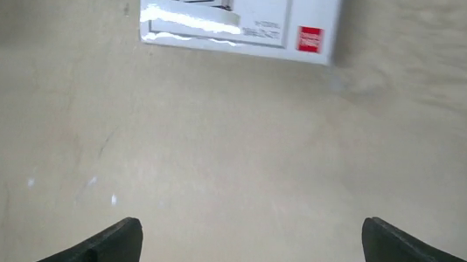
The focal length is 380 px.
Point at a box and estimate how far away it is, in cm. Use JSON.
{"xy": [262, 14], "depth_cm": 21.1}
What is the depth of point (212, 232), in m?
0.298
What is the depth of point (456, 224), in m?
0.265
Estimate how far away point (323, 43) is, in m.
0.212
